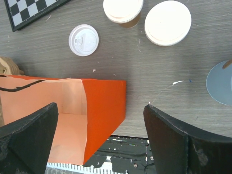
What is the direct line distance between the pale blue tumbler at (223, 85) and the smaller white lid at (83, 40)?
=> 36.4 cm
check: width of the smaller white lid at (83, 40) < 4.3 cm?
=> no
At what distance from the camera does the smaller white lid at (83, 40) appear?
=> 47.2 cm
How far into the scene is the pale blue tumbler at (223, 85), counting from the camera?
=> 28.0 cm
